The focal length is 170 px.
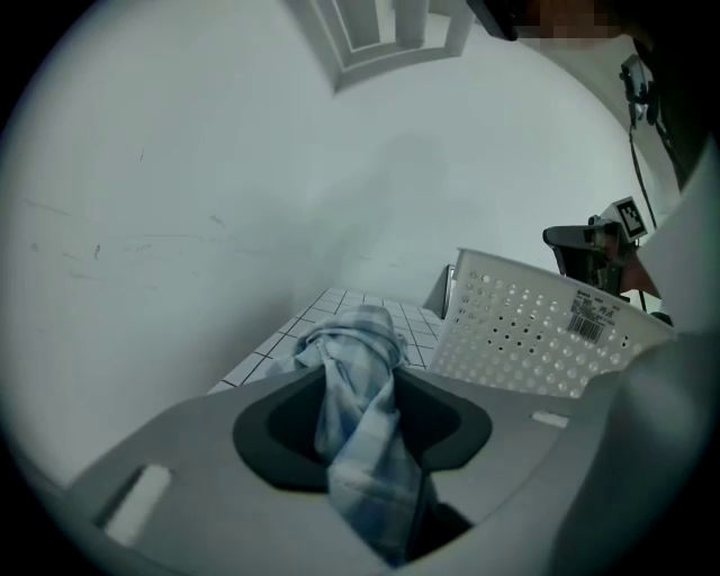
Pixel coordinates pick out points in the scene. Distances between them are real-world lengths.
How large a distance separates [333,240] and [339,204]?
0.144 metres

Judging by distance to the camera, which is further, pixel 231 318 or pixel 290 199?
pixel 290 199

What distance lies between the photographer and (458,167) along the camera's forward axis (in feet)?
1.705

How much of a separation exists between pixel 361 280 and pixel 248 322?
1.430ft

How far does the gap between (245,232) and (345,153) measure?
1.598 ft

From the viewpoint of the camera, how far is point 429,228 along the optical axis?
0.596 m

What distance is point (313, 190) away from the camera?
2.035ft

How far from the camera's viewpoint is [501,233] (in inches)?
21.55

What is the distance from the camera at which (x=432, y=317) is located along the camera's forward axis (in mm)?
555

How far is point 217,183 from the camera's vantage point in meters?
0.262

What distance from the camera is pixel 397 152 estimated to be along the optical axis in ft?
1.778

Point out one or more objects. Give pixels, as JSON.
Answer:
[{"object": "cloth", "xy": [358, 371]}]

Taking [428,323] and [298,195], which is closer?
[428,323]

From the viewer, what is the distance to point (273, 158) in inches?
15.24

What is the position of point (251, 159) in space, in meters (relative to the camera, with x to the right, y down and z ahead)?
(-0.271, -0.316, 0.318)

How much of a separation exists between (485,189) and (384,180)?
1.318ft

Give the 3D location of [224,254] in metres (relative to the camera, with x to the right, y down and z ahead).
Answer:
(-0.329, -0.076, 0.341)

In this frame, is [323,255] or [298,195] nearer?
[298,195]
